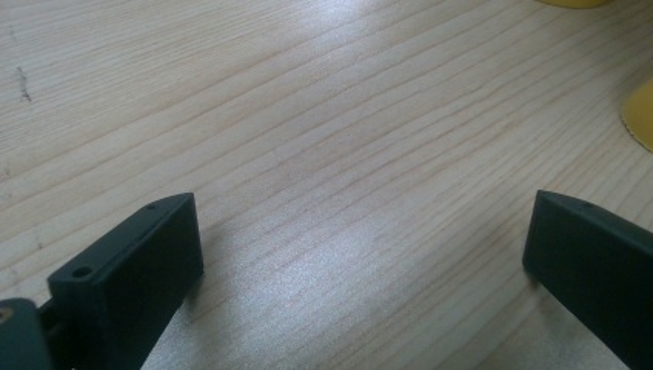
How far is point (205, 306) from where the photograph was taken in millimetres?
93

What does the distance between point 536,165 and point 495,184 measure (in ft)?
0.056

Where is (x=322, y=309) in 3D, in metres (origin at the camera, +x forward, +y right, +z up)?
(0.093, -0.001, -0.035)

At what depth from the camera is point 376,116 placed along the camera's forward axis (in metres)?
0.120

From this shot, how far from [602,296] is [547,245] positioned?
1.5 cm

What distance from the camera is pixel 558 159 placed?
0.369 ft

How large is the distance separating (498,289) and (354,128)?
0.221 ft

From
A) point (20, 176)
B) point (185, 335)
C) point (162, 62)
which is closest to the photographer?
point (185, 335)

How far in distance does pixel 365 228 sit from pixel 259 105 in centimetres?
6.0

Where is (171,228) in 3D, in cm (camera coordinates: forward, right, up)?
(7.4, -3.4, -1.0)

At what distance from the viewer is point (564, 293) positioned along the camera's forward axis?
0.075 meters

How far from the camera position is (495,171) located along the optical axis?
0.111 m

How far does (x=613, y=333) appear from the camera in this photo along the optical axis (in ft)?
0.212

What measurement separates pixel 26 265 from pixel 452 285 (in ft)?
0.408

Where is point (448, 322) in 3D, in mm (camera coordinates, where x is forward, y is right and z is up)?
(91, 34, -38)

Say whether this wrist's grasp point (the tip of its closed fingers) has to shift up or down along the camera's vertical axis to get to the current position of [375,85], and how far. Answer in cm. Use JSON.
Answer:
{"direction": "up", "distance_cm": 4.4}

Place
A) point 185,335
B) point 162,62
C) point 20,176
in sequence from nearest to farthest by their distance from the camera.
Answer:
point 185,335
point 20,176
point 162,62

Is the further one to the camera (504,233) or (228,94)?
(228,94)

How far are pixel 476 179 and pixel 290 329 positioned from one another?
7.5 centimetres

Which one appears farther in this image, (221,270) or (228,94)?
(228,94)

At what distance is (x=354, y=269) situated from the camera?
9.7 centimetres

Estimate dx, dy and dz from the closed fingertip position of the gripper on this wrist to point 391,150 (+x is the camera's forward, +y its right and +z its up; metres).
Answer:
(0.002, 0.012, 0.018)

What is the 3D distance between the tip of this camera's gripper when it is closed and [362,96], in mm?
41

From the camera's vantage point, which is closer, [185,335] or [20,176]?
[185,335]

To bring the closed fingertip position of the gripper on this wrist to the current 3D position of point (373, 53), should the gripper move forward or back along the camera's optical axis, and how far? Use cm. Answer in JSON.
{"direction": "forward", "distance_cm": 2.1}

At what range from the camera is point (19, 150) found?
0.115 metres

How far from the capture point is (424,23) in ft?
0.463
